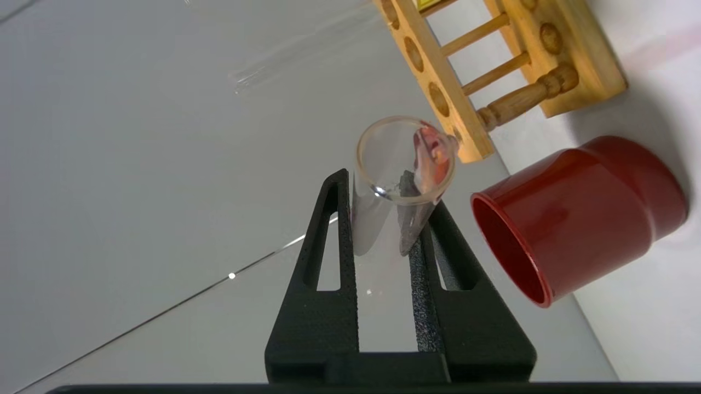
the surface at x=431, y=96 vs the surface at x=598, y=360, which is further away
Looks like the surface at x=598, y=360.
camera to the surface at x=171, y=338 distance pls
It's roughly 43 centimeters from the lens.
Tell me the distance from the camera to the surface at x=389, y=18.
21 centimeters or so.
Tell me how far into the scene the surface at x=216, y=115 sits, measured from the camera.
That's 41 centimeters.
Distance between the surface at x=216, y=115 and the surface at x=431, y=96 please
My estimate is 29 centimeters.
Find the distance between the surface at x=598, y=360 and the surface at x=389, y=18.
I'd say 46 centimeters.
